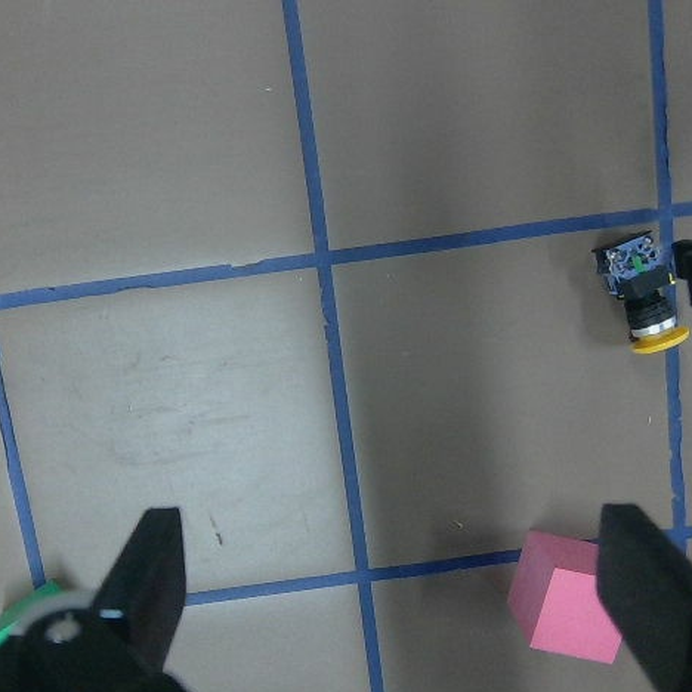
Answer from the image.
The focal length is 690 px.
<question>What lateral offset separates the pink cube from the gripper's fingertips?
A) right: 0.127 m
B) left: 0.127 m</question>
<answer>A</answer>
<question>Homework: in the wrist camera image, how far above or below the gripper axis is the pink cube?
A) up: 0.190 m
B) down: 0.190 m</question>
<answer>B</answer>
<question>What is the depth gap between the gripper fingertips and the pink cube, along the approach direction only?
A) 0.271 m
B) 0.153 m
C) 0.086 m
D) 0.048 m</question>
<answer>A</answer>
